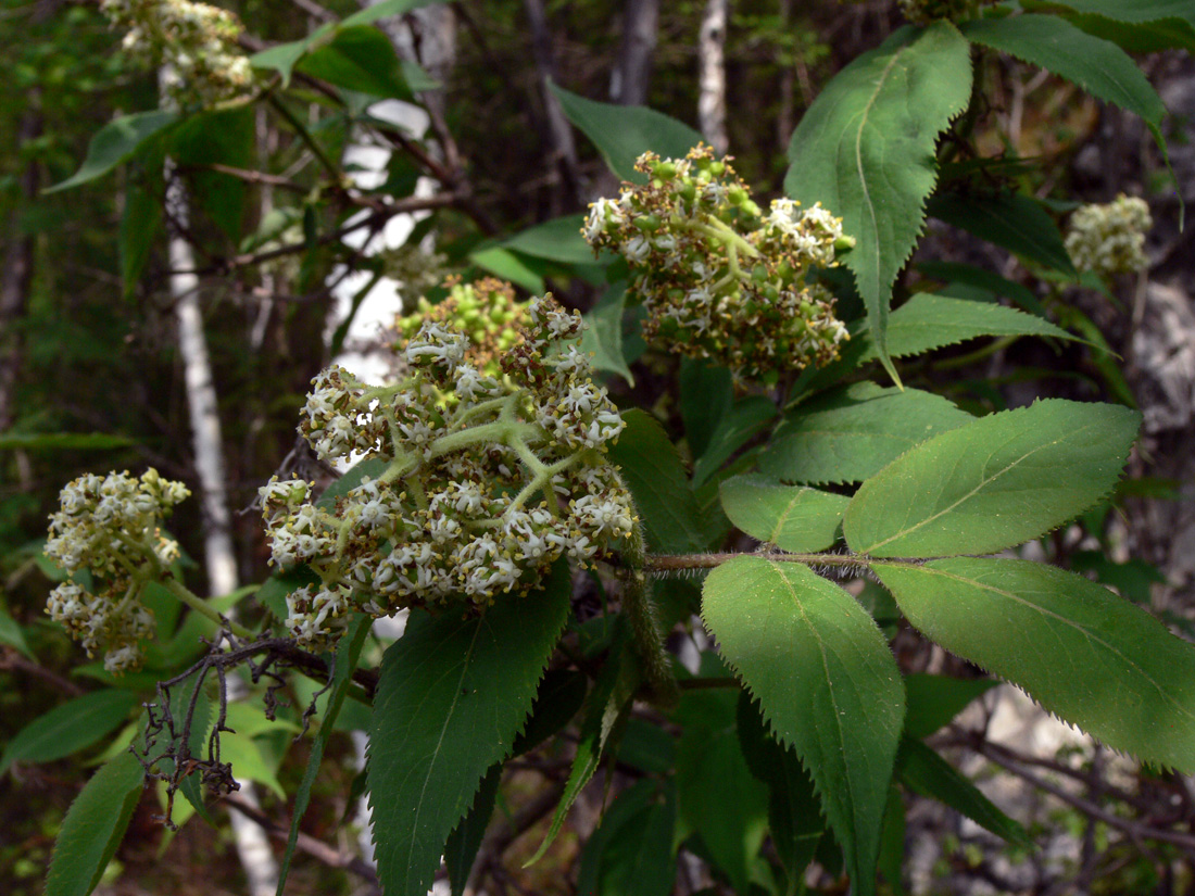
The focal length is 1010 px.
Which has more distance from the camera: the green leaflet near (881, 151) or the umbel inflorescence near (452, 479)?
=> green leaflet
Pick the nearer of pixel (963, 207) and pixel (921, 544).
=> pixel (921, 544)
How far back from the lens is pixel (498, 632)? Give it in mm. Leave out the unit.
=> 200
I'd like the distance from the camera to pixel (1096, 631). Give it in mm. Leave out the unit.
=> 180
